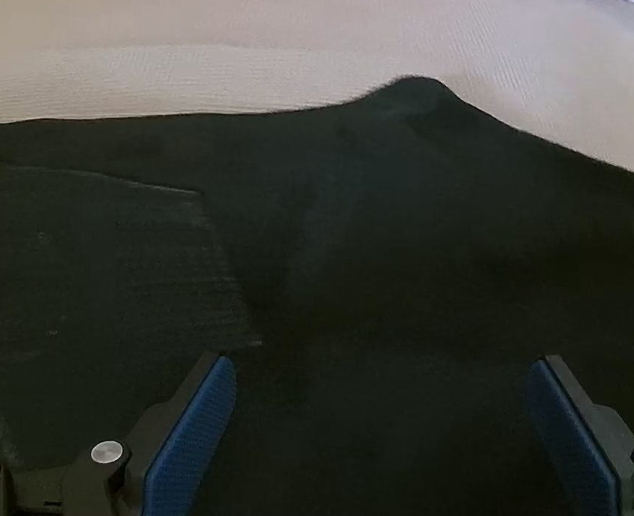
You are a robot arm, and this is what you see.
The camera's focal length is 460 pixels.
**Question:** As seen in the photo, which lies farther from the camera: point <172, 495> or the beige bed at <244, 13>? Use a full sentence.
**Answer:** In terms of distance to the camera, between point <172, 495> and the beige bed at <244, 13> the larger belongs to the beige bed at <244, 13>.

**Question:** Point <110, 258> closer than 9 inches to the lens?
**Answer:** yes

**Question:** Ranking point <542, 140> and point <315, 59> by distance from the camera, which comes out farther? Use a full sentence.
**Answer:** In terms of distance to the camera, between point <542, 140> and point <315, 59> the larger belongs to point <315, 59>.

**Question:** quick q: point <166, 142> under 3.2 inches from the cam?
**Answer:** no

**Question:** From the camera, how far is point <323, 160> in inches? Use a full sentence.
**Answer:** The depth at point <323, 160> is 7.4 inches.

